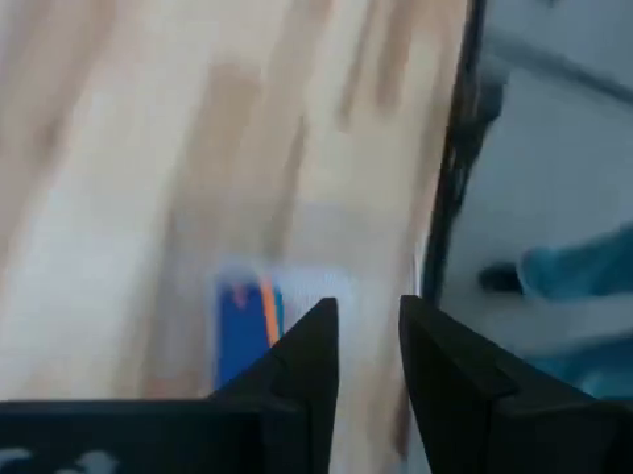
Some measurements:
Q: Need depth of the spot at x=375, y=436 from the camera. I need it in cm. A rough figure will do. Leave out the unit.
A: 35
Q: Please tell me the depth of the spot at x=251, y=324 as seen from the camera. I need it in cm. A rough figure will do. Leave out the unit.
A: 28
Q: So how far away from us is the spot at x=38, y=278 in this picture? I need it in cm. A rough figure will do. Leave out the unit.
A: 32
